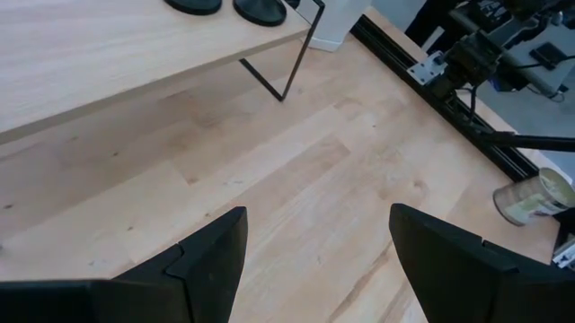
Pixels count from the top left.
1. From this vantage point, how far off is the surface at (66, 143) (m)? Use a full sentence.
The surface at (66, 143) lies at roughly 0.350 meters from the camera.
2. What's the camera's distance to the surface at (218, 39) (m)? Use a full sentence.
The surface at (218, 39) appears at a camera distance of 0.313 meters.
3. checking depth order, the surface at (41, 61) or the surface at (252, 213) nearer the camera? Use a full sentence.
Of the surface at (41, 61) and the surface at (252, 213), the one in front from the camera's view is the surface at (41, 61).
4. I want to know how far the surface at (340, 126) is from the surface at (323, 104). Report lengths in m. Use a full sentence.
The surface at (340, 126) and the surface at (323, 104) sit about 0.054 meters from each other.
5. What distance is there between the surface at (322, 131) and the surface at (218, 39) (m)? Use a full sentence.
The real-world distance between the surface at (322, 131) and the surface at (218, 39) is approximately 0.243 meters.
6. Give me the range from the camera to the surface at (323, 104). Report lengths in m. Use a full sentence.
Looking through the camera, the surface at (323, 104) is about 0.539 meters away.
